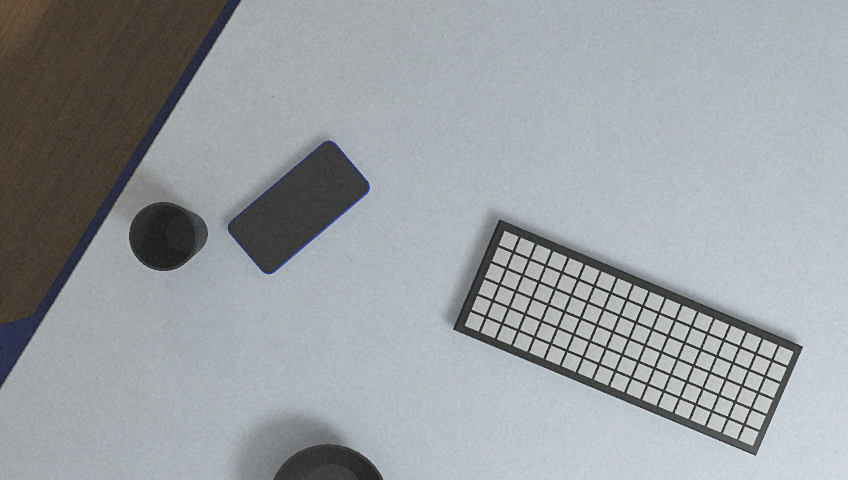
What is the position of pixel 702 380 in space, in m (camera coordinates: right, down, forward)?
(0.302, 0.152, 1.147)

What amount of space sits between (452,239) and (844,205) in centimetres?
43.0

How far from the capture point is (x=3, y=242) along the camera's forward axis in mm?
1633

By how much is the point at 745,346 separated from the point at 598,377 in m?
0.162

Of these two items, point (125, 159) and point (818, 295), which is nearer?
point (818, 295)

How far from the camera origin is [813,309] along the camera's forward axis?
1161mm

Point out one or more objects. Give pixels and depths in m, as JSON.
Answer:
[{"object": "cup", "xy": [166, 236], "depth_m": 1.155}]

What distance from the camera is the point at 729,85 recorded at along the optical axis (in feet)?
3.779

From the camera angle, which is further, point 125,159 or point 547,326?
point 125,159

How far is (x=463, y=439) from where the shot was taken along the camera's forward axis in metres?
1.167

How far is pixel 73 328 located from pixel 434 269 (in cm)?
40.2

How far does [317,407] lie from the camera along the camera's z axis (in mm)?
1166

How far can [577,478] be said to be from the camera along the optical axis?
3.835 ft

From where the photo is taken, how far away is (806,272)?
3.805 feet

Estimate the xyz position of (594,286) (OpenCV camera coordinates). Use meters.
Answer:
(0.185, 0.050, 1.147)

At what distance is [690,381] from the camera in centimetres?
114.8

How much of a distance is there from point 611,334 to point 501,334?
0.120m
